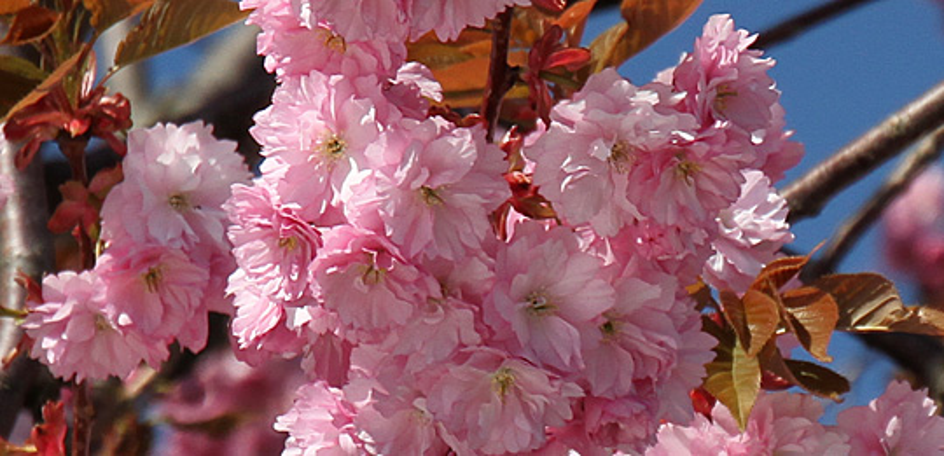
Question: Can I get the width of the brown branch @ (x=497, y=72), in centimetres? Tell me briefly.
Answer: Something like 0.7 cm.

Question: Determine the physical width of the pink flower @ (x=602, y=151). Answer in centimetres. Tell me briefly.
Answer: Probably around 4.7 cm.

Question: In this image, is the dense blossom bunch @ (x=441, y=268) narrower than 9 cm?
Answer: No

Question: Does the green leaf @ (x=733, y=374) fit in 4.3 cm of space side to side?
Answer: Yes

